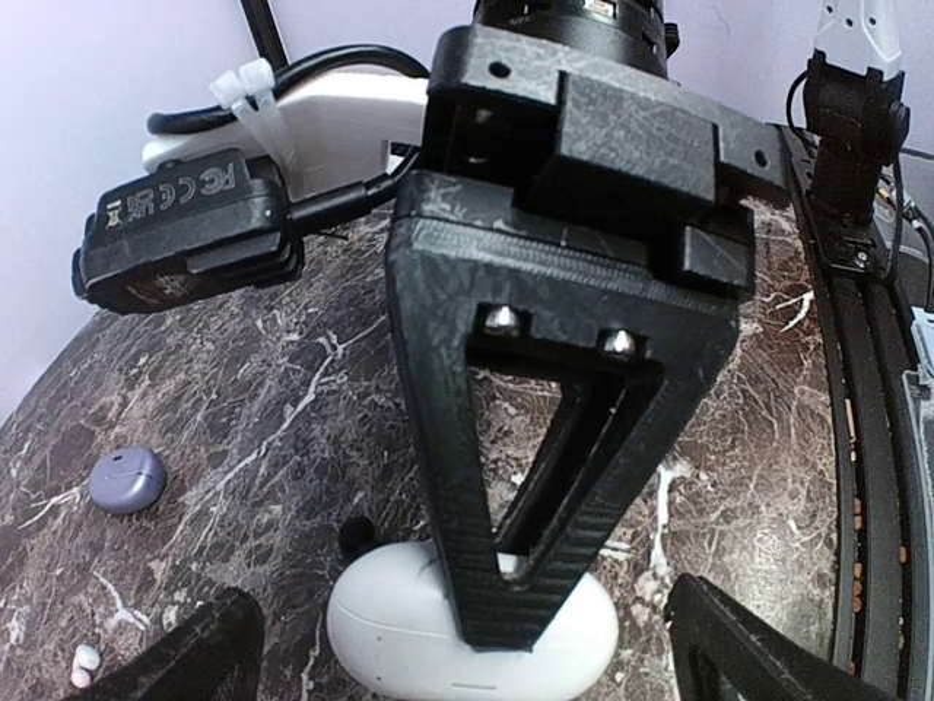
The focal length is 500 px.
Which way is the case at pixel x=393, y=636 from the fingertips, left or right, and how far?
1.5cm to the left.
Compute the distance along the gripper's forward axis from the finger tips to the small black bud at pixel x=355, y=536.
12.2cm.
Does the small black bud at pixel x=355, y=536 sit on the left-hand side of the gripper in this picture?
Yes.
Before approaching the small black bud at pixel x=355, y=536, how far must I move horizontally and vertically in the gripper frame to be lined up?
5.5cm to the left, 9.9cm down.
